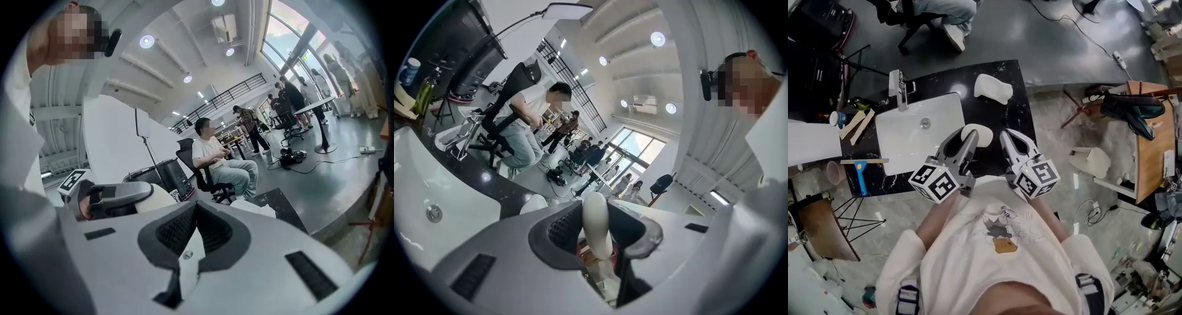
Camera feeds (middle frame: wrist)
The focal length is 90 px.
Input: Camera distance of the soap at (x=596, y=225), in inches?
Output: I'd say 3.1 inches.
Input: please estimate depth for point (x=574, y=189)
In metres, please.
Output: That's 2.229 metres.
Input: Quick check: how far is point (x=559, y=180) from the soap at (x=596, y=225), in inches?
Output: My estimate is 75.6 inches.
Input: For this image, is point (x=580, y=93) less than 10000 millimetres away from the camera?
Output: yes
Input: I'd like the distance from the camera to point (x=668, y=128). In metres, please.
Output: Roughly 4.092 metres from the viewpoint.
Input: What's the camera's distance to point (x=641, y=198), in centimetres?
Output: The camera is 340.1 centimetres from point (x=641, y=198).
